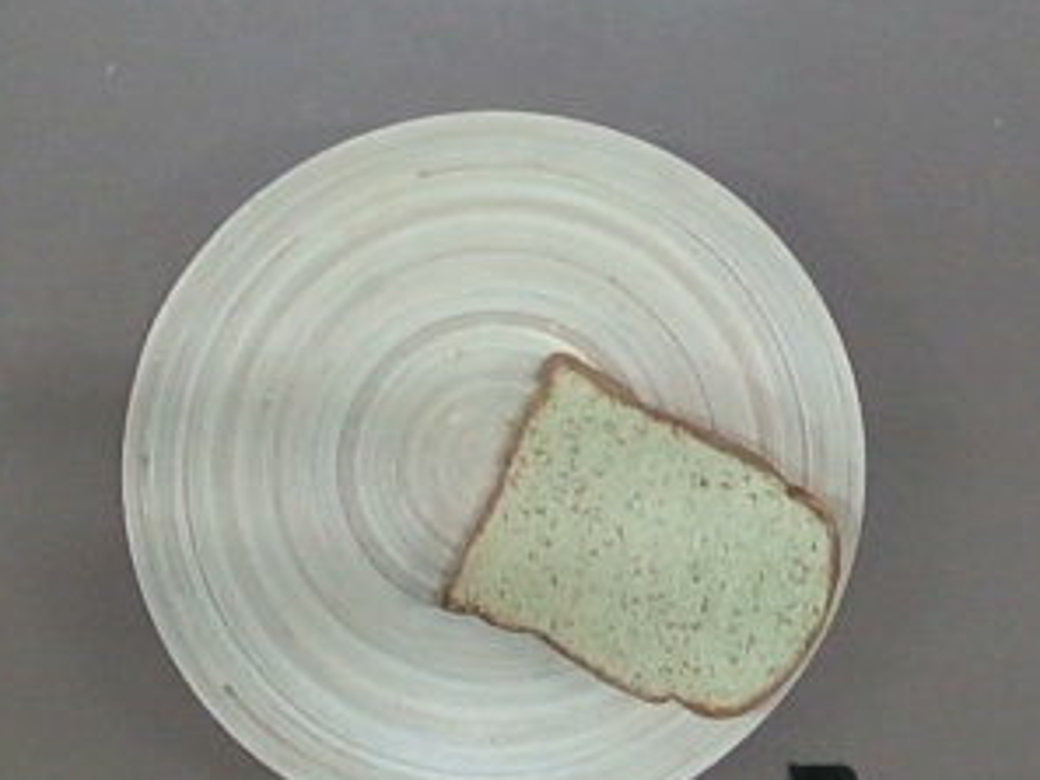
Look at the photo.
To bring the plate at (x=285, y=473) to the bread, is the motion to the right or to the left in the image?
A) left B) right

B)

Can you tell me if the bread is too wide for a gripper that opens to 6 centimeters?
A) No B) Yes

B)

